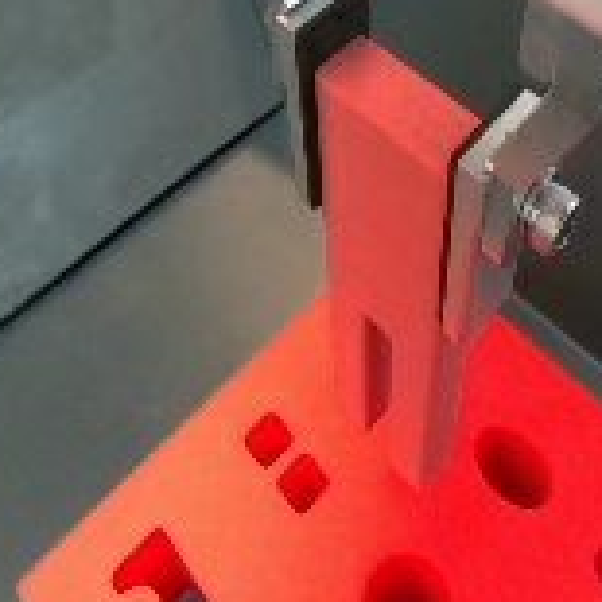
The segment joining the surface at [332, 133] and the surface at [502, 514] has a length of 16.4cm.
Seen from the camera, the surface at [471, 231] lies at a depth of 11.0cm.
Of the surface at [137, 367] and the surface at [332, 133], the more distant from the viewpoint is the surface at [137, 367].
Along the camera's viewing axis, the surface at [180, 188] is 45.2cm out.
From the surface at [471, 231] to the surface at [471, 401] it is 17.7cm.
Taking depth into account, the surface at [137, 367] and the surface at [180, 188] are 12.0cm apart.
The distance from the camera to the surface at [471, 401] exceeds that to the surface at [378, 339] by 9.9cm.
